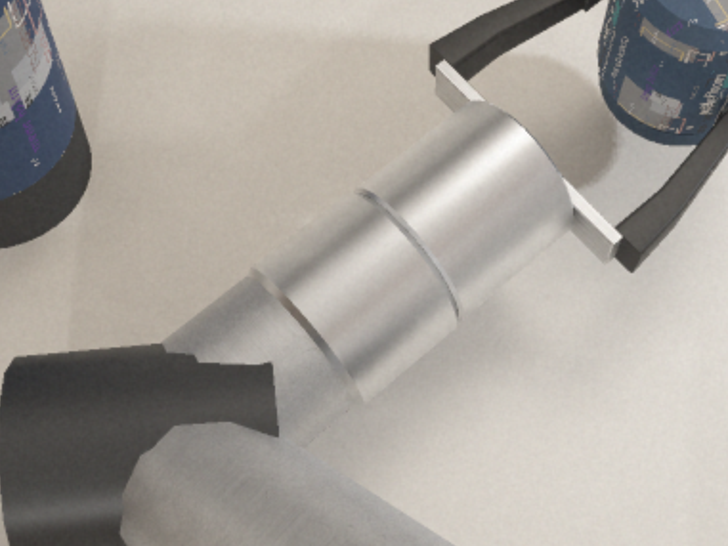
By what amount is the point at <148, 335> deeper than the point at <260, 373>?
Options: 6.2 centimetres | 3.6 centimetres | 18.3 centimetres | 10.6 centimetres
10.6 centimetres
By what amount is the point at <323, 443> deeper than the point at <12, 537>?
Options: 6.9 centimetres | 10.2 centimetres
10.2 centimetres
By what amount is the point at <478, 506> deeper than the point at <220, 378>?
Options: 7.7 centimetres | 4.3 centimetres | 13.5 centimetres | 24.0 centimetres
7.7 centimetres
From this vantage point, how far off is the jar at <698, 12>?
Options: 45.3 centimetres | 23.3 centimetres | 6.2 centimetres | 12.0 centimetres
45.3 centimetres
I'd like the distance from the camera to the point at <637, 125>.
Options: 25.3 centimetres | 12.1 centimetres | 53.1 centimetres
53.1 centimetres
